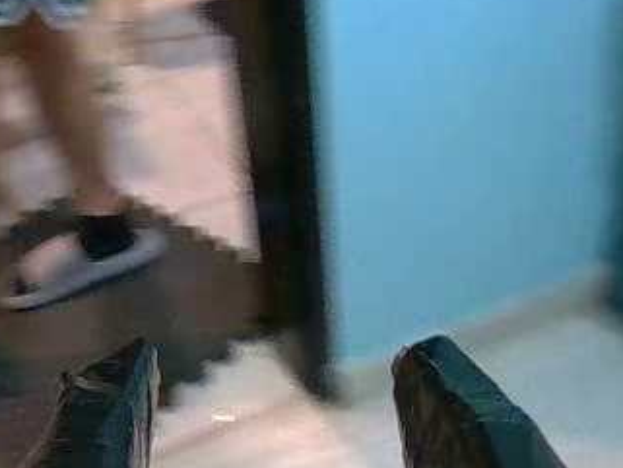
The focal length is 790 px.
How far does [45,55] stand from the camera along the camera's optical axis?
101.7 centimetres

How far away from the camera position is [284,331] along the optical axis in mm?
1028

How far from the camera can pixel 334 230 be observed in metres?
0.868

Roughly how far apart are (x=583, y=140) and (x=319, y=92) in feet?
1.155

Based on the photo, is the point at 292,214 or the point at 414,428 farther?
the point at 292,214

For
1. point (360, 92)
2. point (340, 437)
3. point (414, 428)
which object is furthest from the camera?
point (340, 437)

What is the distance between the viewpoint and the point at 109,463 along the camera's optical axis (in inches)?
2.93

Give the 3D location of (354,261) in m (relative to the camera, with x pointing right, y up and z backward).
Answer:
(0.046, -0.031, -0.902)

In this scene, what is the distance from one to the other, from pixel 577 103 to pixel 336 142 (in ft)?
0.962

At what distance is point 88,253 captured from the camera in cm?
118.2

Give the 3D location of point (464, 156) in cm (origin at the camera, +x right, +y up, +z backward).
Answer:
(16.3, 8.3, -89.5)

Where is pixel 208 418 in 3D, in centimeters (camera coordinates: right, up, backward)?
(-13.3, -23.9, -100.7)

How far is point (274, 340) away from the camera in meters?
1.075

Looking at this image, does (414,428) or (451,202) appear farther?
(451,202)

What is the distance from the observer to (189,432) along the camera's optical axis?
0.991 meters

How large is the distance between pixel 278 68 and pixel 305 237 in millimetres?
187

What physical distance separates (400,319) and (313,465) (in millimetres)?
206

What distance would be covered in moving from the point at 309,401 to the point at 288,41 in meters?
0.480

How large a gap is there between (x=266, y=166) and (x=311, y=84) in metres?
0.133

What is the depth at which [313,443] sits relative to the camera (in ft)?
3.199

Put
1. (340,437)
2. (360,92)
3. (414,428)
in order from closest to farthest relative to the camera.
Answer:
(414,428)
(360,92)
(340,437)

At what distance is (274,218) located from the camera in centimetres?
91.2

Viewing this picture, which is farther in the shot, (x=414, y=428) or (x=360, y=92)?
(x=360, y=92)
